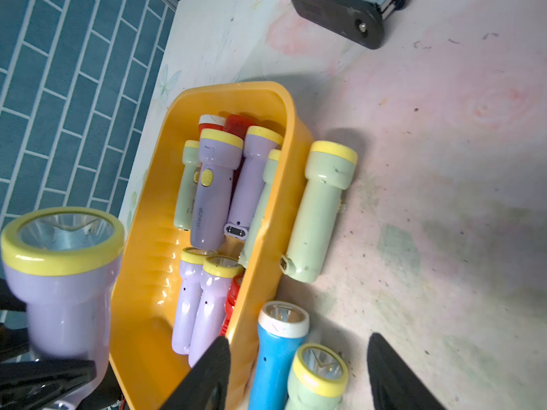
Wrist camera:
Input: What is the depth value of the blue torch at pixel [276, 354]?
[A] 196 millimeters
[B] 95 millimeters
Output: A
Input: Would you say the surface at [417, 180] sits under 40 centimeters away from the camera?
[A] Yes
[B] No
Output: A
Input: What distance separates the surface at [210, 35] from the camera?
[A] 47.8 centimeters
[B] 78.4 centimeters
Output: A
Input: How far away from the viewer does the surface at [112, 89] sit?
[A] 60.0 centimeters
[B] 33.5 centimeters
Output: A
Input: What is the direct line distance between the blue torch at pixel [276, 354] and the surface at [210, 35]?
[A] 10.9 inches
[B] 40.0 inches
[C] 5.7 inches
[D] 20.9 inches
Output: D
